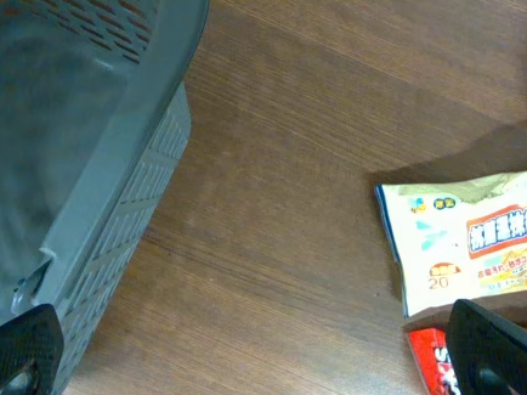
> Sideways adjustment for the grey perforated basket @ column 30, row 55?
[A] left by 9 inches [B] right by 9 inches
[A] left by 9 inches
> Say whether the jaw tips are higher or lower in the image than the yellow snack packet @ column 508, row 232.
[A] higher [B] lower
[B] lower
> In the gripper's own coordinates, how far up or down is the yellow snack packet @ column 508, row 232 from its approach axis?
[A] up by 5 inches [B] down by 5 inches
[B] down by 5 inches
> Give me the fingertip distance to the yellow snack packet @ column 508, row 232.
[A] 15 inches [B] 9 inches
[A] 15 inches
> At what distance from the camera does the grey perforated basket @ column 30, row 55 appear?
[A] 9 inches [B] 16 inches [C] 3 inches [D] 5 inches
[B] 16 inches
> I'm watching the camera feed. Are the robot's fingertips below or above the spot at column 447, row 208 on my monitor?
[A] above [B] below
[B] below
